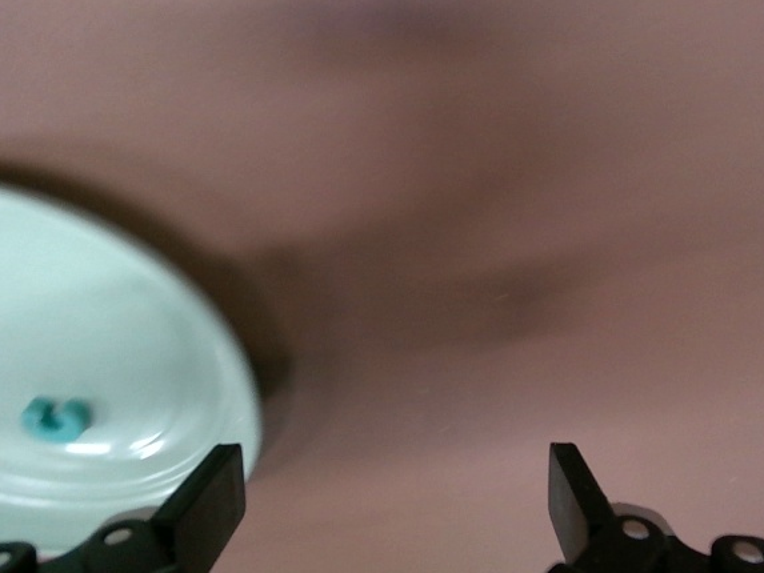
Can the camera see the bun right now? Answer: no
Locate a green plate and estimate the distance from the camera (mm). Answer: (107, 373), 226 mm
